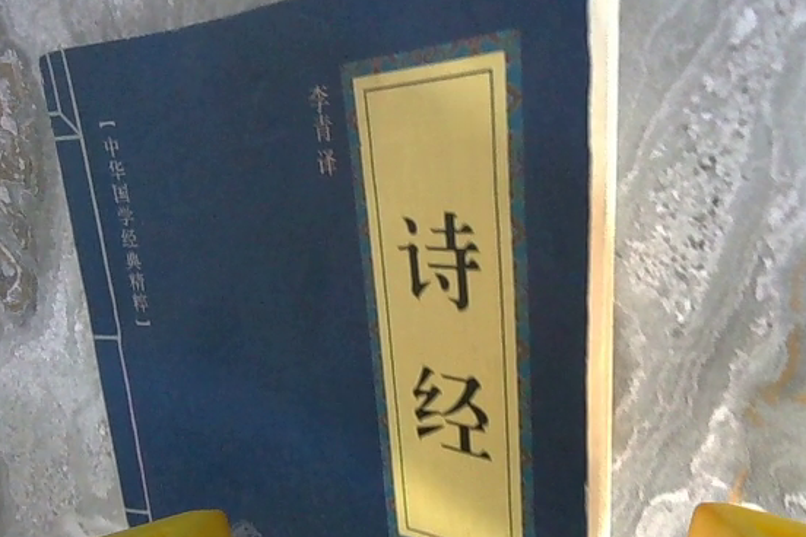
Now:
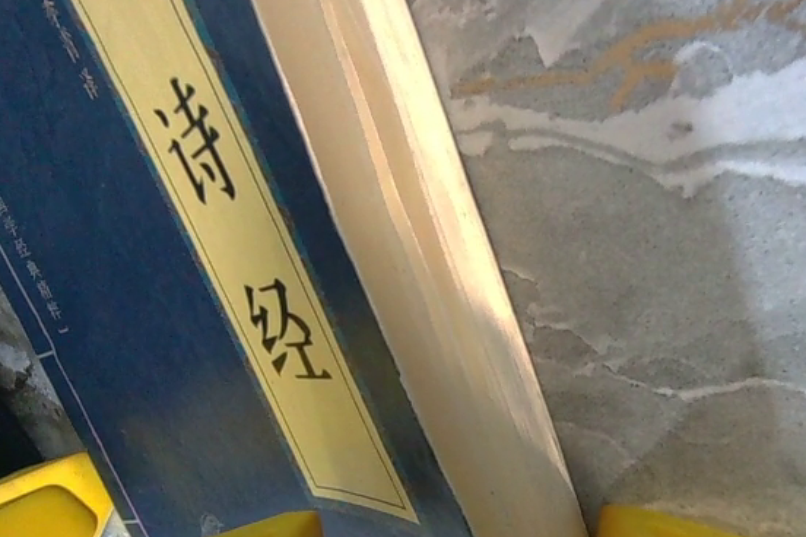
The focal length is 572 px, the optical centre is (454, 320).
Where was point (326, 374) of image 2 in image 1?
moved
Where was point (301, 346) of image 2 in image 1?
moved
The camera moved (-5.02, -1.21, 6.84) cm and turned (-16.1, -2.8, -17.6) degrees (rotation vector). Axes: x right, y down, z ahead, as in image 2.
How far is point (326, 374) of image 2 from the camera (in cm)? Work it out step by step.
Same point in image 1: it moved, so can't triangulate
Estimated depth: about 8.3 cm
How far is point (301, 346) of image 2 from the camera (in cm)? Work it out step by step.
Same point in image 1: it moved, so can't triangulate
Estimated depth: about 8.4 cm
